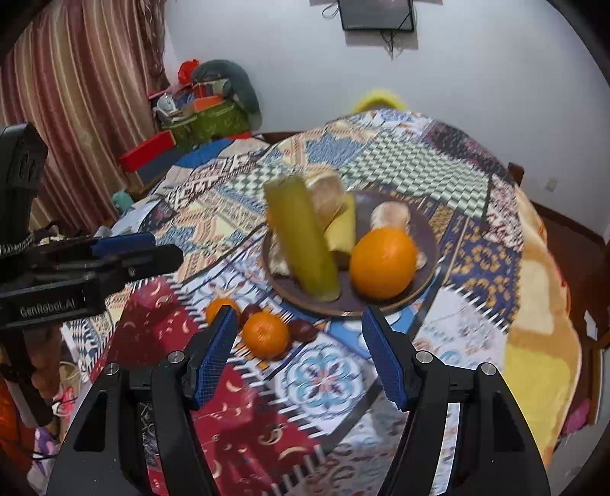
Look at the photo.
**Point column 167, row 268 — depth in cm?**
Point column 167, row 268 sits about 13.2 centimeters away.

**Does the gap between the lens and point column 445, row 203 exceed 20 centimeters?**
yes

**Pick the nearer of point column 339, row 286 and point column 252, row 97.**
The closer one is point column 339, row 286.

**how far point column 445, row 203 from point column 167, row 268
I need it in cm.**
~35.0 centimeters

